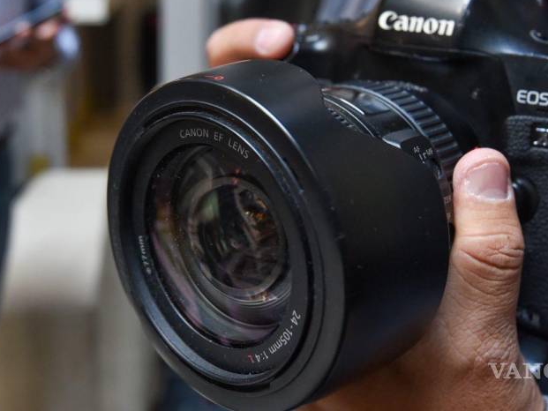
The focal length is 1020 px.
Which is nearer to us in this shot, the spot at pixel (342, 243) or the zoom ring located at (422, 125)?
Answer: It looks like the spot at pixel (342, 243) is nearer.
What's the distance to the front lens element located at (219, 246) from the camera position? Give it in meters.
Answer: About 0.334 metres from the camera.
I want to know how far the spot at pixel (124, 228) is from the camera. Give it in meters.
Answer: The camera is 0.337 metres from the spot at pixel (124, 228).
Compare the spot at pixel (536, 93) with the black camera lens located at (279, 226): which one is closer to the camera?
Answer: Closer: the black camera lens located at (279, 226)
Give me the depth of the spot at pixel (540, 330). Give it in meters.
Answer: 0.363 metres, roughly.
